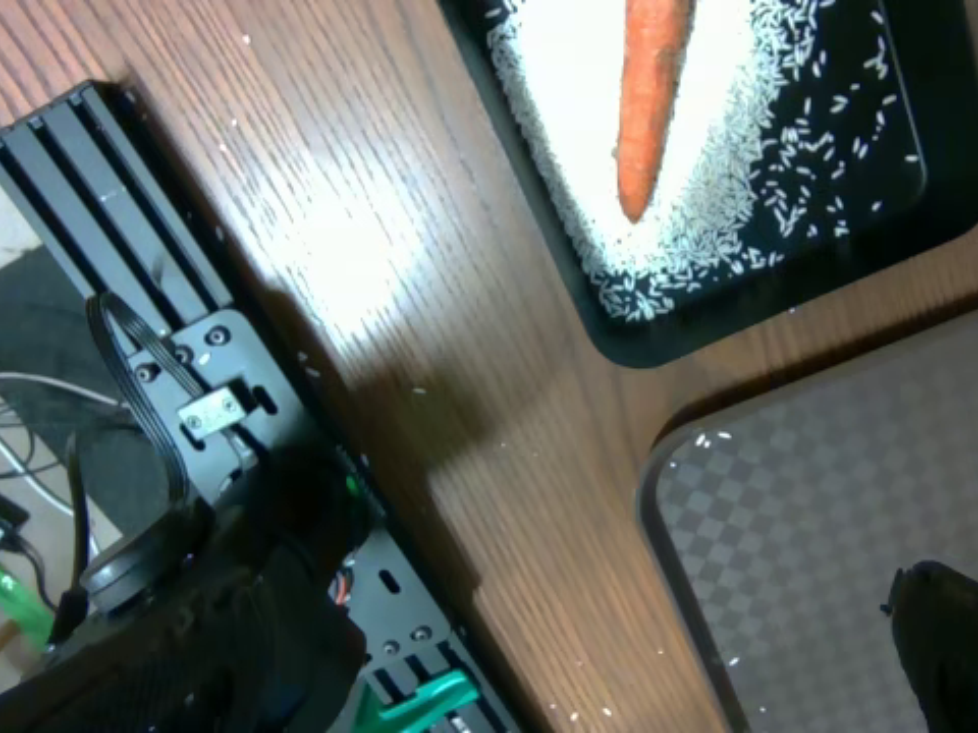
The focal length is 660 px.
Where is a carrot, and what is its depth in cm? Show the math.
Location: (648, 53)
Edges: (620, 107), (671, 111)
Size in the image = √((671 − 620)² + (111 − 107)²) = 51 px
Physical size ≈ 2.2 cm
Depth = focal length × physical size ÷ size in the image = 660 × 2.2 ÷ 51 = 28.5 cm
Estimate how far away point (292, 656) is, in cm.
21.6
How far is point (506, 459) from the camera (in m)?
0.350
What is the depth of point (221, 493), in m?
0.279
